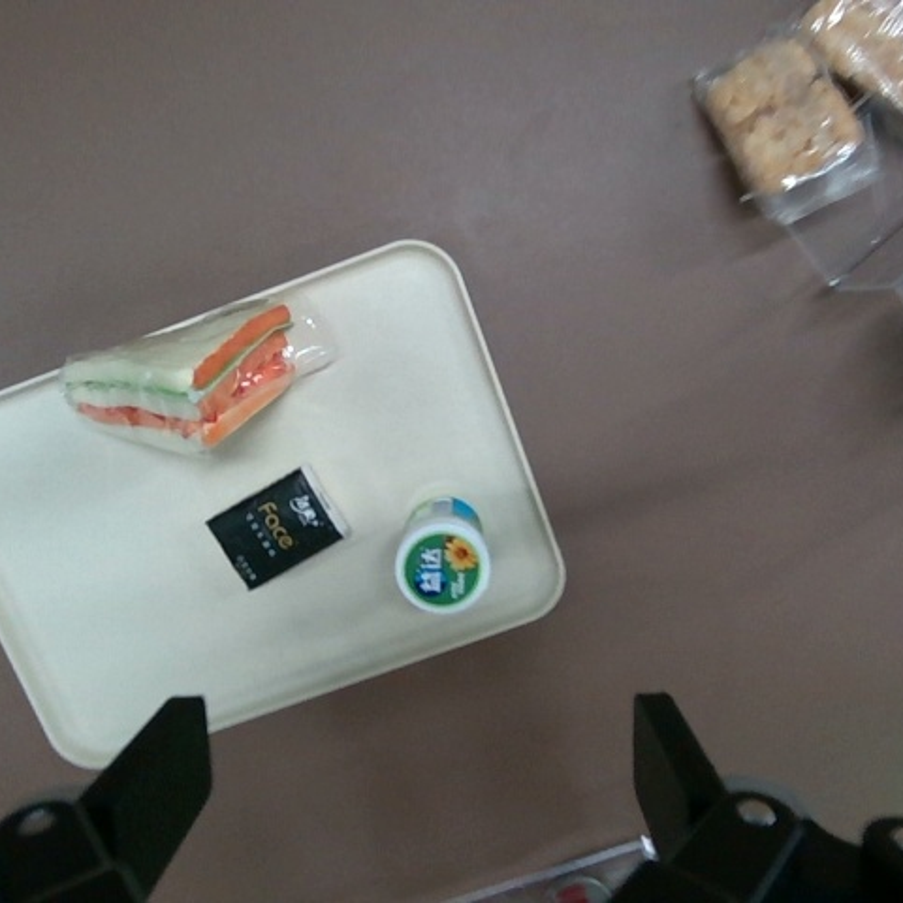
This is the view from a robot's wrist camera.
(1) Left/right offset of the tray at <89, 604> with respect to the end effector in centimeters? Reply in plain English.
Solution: From here, 25.9 centimetres to the left.
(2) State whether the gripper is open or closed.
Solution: Open
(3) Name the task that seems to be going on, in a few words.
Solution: Placing items on a tray
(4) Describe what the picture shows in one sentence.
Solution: A gripper with two black fingers is above a brown surface with an off-white tray holding a wrapped sandwich, a black packet marked "Face" and a small white container with a green lid label, while wrapped tan snacks sit near a clear container at the upper right.
